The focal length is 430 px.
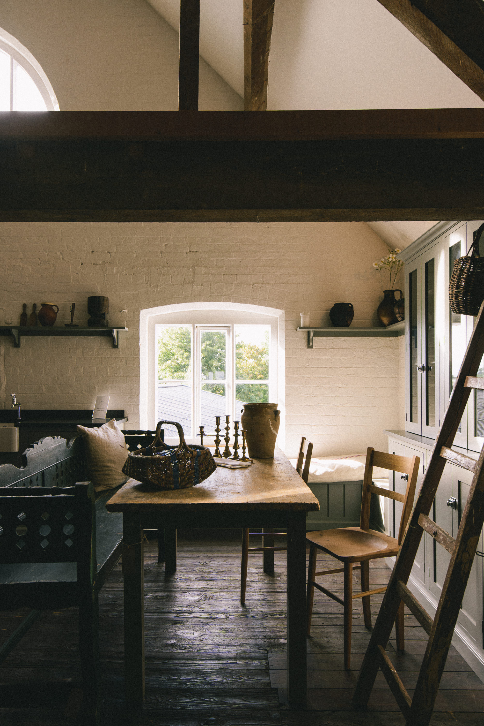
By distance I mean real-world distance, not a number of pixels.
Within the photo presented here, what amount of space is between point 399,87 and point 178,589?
3.40 metres

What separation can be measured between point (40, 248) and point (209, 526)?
3.70 meters

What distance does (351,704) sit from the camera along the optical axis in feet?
6.01

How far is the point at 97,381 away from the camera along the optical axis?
4391 millimetres

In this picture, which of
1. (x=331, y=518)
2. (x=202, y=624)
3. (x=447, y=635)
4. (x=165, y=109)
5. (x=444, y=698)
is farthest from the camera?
(x=165, y=109)

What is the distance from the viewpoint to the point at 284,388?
14.5 ft

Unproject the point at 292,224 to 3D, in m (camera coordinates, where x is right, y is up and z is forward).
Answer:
(0.51, 1.38, 4.34)

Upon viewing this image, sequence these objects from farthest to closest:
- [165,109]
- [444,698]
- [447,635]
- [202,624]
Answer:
[165,109]
[202,624]
[444,698]
[447,635]

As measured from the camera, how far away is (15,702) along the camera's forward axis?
5.08ft

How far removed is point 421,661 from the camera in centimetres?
214

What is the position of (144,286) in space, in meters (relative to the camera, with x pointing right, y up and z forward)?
(-0.99, 0.77, 4.41)

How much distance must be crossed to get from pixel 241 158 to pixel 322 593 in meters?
2.68

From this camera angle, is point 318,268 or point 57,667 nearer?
point 57,667

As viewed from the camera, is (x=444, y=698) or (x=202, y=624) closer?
(x=444, y=698)

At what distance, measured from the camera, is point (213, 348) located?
4.78 meters

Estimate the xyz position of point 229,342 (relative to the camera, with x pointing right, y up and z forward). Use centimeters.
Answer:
(-14, 22, 477)

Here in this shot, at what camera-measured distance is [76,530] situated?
5.33 feet

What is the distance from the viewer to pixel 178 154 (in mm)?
1644

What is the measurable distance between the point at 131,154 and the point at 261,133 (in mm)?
490

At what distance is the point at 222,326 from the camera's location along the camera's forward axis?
4766 mm

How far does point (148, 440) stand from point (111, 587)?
3.39ft

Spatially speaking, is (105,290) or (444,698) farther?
(105,290)

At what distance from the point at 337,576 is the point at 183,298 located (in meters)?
2.84
